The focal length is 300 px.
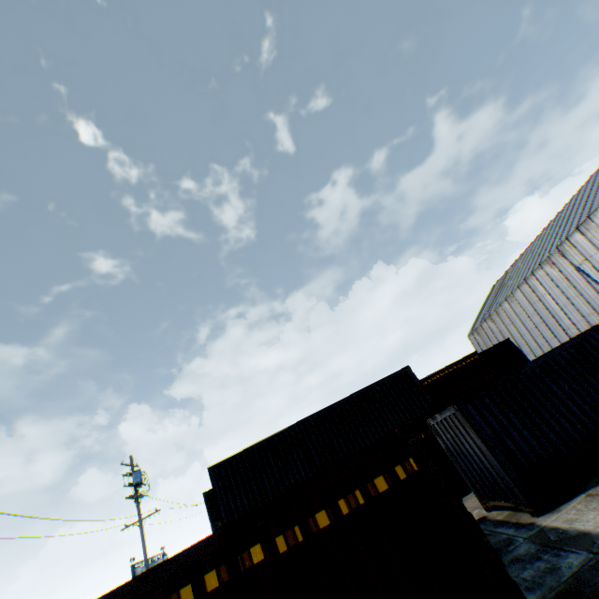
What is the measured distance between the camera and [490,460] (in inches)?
325

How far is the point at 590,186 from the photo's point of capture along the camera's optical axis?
33438mm

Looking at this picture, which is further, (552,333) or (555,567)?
(552,333)

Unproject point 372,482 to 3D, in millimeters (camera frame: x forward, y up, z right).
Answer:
(4062, -2482, 997)

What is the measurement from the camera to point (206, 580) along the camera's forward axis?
3559mm

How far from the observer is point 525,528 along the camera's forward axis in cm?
718

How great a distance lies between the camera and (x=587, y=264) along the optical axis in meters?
29.7

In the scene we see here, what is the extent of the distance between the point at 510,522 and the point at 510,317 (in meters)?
40.3

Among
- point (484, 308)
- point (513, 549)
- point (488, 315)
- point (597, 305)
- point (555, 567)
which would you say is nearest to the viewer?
point (555, 567)

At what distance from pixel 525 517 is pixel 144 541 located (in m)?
19.8

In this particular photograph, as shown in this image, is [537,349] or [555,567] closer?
[555,567]

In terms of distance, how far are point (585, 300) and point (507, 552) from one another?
114ft

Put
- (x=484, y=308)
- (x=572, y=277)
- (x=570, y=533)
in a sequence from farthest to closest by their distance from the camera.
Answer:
(x=484, y=308)
(x=572, y=277)
(x=570, y=533)

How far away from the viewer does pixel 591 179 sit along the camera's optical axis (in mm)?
35312

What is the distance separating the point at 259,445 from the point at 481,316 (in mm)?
46196

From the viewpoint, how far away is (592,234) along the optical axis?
28.7 metres

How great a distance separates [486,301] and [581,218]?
24.5 metres

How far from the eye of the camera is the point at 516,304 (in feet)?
129

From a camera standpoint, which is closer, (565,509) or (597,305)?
(565,509)

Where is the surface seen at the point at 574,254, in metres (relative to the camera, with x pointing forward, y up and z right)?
(30.73, 4.66, 28.19)

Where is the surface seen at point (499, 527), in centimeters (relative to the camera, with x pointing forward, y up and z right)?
(798, -608, 533)

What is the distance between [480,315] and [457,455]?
4734 centimetres

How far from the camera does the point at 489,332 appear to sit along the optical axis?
45406 mm
